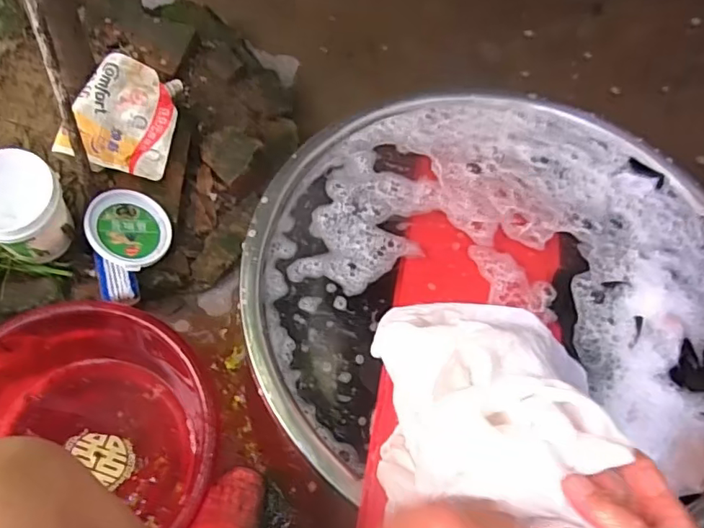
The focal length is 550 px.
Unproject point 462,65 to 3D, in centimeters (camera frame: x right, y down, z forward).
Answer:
(19.7, -37.0, 116.8)

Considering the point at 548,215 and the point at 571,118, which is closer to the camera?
the point at 548,215

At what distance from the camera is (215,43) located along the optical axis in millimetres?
1038

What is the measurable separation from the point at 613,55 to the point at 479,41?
255 mm

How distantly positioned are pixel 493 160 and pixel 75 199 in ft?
2.017

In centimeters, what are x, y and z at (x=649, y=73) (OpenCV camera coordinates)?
(54.0, -34.4, 120.5)

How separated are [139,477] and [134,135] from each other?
51.2 cm

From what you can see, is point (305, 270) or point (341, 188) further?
point (341, 188)

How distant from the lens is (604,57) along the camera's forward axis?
1.212 meters

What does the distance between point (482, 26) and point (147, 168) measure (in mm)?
765

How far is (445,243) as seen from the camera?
0.748m

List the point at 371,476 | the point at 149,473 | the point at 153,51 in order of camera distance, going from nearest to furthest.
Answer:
the point at 371,476 < the point at 149,473 < the point at 153,51

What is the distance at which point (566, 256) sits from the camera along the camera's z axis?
76.9 cm

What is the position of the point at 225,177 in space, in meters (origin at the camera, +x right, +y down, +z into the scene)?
(-0.208, -0.135, 0.881)

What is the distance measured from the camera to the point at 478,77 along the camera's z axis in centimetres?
115.2

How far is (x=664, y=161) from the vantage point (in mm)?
845

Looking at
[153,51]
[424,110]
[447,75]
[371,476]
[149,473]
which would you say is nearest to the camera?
[371,476]

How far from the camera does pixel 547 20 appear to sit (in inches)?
48.10

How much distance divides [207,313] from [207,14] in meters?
0.602

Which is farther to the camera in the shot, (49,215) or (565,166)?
(565,166)

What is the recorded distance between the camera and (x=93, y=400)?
74.9 cm

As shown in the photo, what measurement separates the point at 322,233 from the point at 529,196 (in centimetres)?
28.2

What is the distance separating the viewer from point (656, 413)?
667 mm
